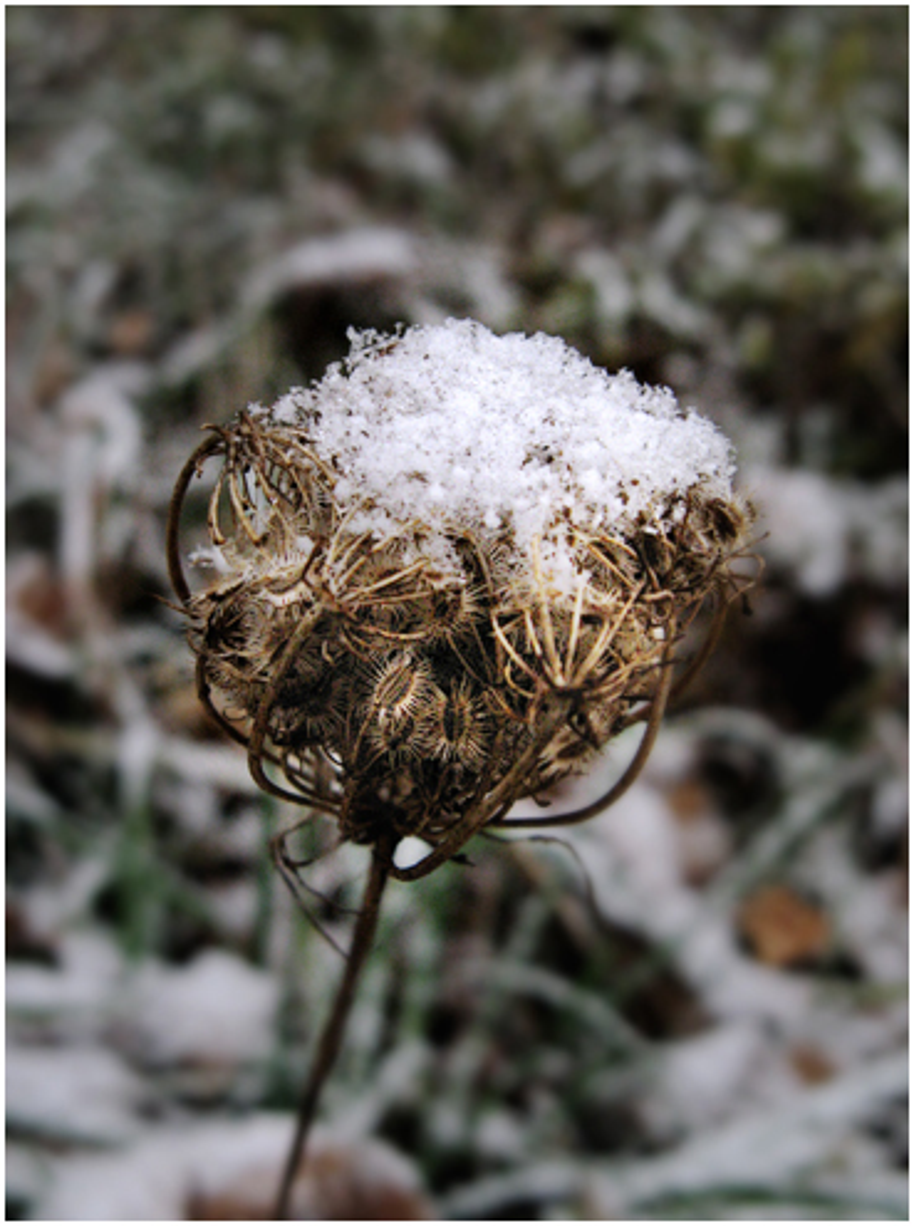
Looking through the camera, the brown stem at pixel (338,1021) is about 3.5in away.
